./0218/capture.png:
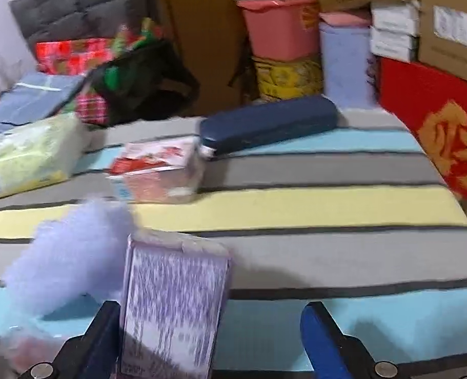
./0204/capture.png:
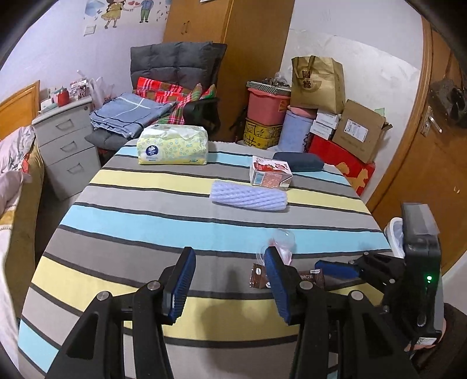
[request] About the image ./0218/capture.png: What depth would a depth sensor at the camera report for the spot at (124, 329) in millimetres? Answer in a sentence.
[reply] The spot at (124, 329) sits about 96 mm away.
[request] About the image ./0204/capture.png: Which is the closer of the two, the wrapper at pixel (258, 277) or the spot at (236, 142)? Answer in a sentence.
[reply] The wrapper at pixel (258, 277) is closest.
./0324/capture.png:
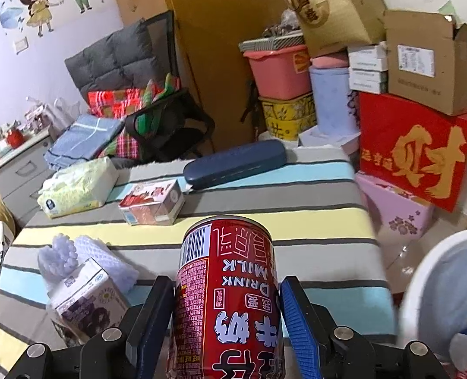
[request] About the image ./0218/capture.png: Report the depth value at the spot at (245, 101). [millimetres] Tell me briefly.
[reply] 1106 mm or so.
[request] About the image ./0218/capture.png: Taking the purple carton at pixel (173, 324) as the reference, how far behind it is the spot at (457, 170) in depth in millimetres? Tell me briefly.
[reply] Close to 582 mm.
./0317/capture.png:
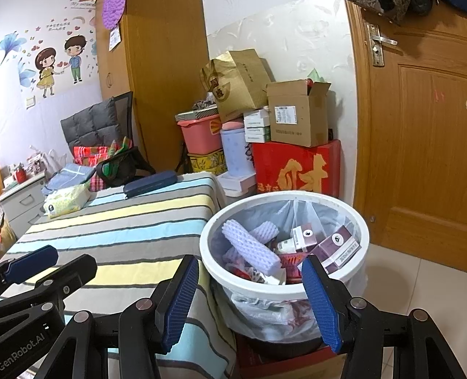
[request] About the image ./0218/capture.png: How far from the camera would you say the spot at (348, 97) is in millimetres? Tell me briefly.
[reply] Close to 864 mm.
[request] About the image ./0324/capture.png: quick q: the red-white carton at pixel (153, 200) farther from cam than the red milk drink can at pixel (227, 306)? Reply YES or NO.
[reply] YES
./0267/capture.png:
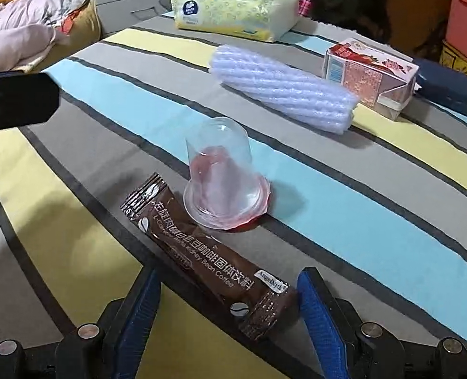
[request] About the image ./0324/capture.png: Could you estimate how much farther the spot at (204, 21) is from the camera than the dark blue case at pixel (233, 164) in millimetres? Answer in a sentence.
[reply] I'd say 475 mm.
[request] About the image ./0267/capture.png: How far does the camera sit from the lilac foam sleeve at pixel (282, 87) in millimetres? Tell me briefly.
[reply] Approximately 178 mm.
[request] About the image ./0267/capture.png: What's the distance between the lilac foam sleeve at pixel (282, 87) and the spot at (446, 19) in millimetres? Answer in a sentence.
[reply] The distance is about 949 mm.
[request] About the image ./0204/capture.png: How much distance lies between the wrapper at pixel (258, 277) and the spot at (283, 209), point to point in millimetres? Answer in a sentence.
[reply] I'd say 125 mm.
